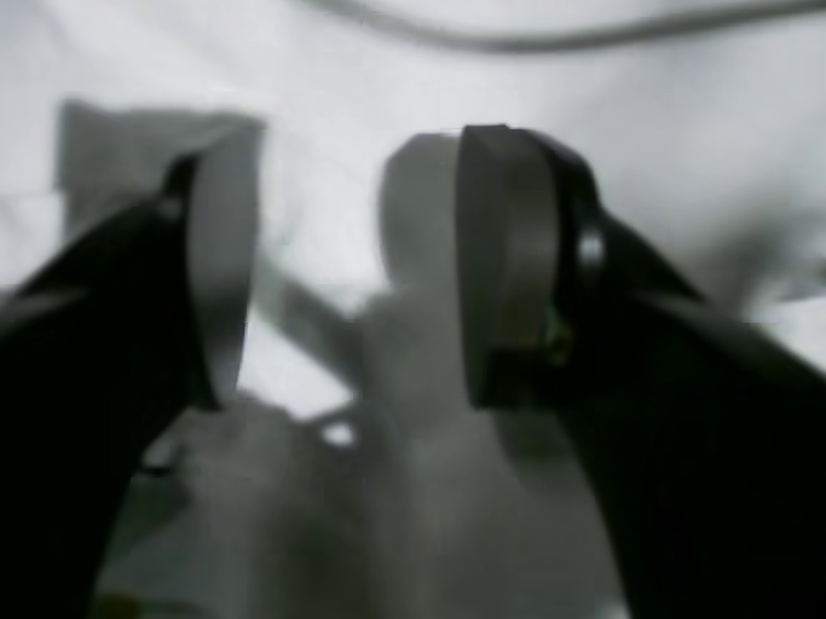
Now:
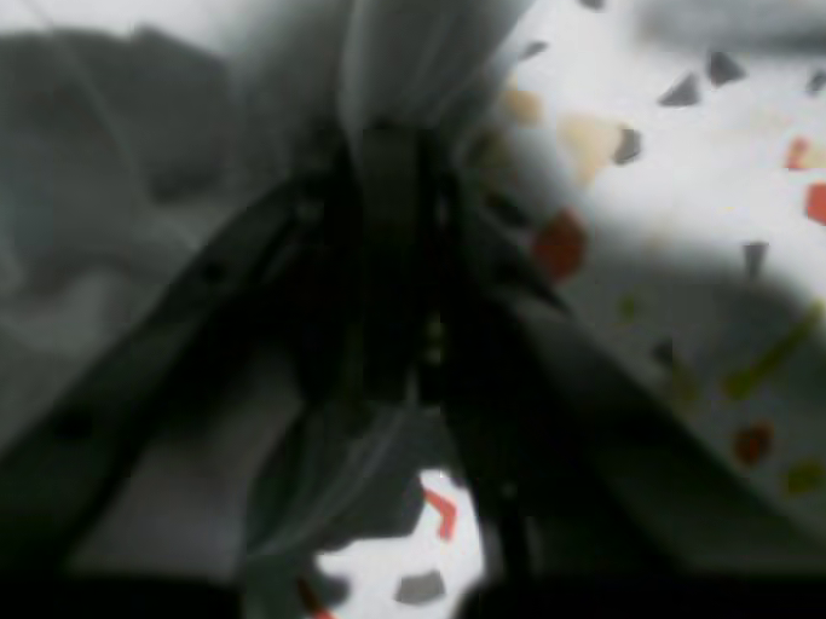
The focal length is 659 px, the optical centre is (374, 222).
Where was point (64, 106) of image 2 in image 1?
[331, 348]
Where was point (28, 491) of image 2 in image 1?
on the gripper
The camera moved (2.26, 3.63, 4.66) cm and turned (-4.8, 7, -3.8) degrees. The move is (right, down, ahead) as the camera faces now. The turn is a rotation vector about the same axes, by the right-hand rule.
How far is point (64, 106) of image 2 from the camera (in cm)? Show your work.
Same point in image 1: (331, 348)
Lens distortion: small
Corrected for the turn = (331, 348) rotated by (4.8, -7, 3.8) degrees = (244, 287)
Disparity in y = 287 - 106 = 181 px
Pixels from centre = 287 - 222 = 65 px
Depth = (focal length * move down - pixels from centre * move ahead) / disparity = (659 * 3.63 - 65 * 4.66) / 181 = (2392.17 - 302.9) / 181 = 2089.27 / 181 = 11.5 cm
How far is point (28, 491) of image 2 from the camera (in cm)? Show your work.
Same point in image 1: it moves with the camera, so can't triangulate
Estimated depth ~ 5.4 cm
